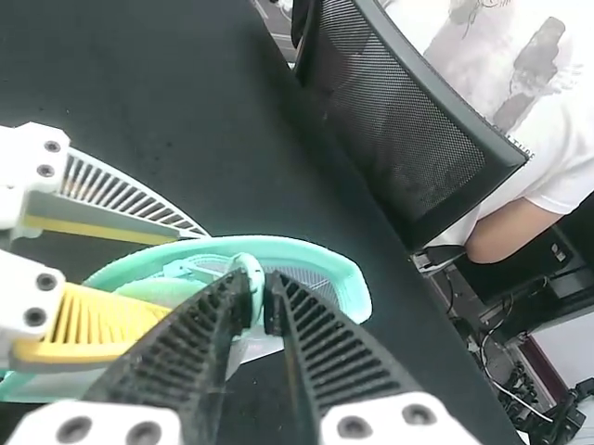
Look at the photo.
Query: Check which of the spot at x=161, y=419 and the spot at x=391, y=328 is farther from the camera.
A. the spot at x=391, y=328 B. the spot at x=161, y=419
Result: A. the spot at x=391, y=328
Query: Give the 3D distance separating the spot at x=327, y=235 and the spot at x=585, y=360.
A. 308.9 cm B. 36.7 cm C. 151.9 cm D. 74.7 cm
Result: C. 151.9 cm
Query: When you look at this photo, can you tell me which of the two, the spot at x=218, y=102 or the spot at x=585, y=360, is positioned farther away from the camera that took it?
A. the spot at x=585, y=360 B. the spot at x=218, y=102
Result: A. the spot at x=585, y=360
Query: How far apart are the spot at x=161, y=419 and the spot at x=391, y=328 in real space, point to point?
A. 92.6 cm B. 20.4 cm C. 43.4 cm D. 197.5 cm
Result: C. 43.4 cm
Query: The spot at x=163, y=362 and the spot at x=18, y=24: which of them is farther from the lens?
A. the spot at x=18, y=24 B. the spot at x=163, y=362
Result: A. the spot at x=18, y=24
Query: How far away does the spot at x=327, y=235 sit from the point where this was shot?
A. 50.7 cm B. 33.6 cm
Result: A. 50.7 cm
Query: Find the distance between the spot at x=163, y=362 and the spot at x=18, y=24.
A. 25.8 cm B. 53.1 cm C. 37.0 cm
Result: B. 53.1 cm
